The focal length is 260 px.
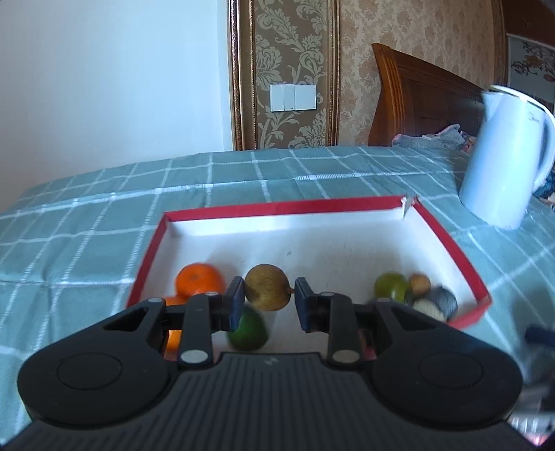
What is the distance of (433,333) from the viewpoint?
6.1 centimetres

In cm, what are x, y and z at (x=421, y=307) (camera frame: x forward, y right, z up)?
(17.7, 12.4, -7.2)

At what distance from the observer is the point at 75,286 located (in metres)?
0.224

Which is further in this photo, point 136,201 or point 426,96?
point 426,96

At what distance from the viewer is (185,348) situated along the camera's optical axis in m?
0.064

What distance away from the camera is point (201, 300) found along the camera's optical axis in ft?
0.312

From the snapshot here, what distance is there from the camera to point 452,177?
1.575 ft

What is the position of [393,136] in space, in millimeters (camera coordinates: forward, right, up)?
(934, 504, 339)

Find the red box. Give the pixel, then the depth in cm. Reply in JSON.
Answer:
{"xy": [277, 207], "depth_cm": 30.2}

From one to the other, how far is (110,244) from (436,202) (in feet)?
1.667

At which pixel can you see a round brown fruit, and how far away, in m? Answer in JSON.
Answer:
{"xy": [266, 287], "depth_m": 0.139}

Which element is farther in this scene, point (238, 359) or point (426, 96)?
point (426, 96)

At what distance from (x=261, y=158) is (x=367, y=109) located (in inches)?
28.93

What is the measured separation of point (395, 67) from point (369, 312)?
3.755ft

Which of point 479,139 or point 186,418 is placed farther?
point 479,139

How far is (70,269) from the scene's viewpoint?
24.5 centimetres

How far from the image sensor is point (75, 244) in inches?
11.33

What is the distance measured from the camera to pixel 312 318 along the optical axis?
0.347 ft

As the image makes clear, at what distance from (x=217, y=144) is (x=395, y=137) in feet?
2.272

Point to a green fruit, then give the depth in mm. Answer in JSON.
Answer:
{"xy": [248, 329], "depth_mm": 170}
